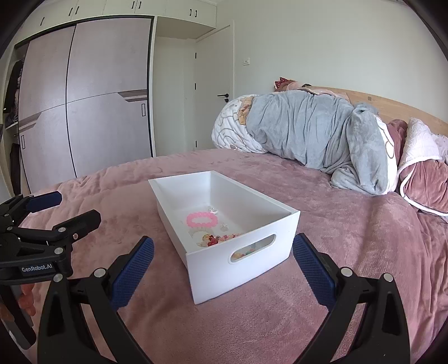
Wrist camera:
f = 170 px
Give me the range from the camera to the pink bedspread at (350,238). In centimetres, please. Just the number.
28.7

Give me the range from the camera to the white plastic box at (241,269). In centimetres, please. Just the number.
21.7

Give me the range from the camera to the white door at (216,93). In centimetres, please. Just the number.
206.5

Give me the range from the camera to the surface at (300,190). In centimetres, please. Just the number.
55.7

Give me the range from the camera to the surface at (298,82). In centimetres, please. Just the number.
115.9

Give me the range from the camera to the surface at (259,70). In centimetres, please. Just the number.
146.8

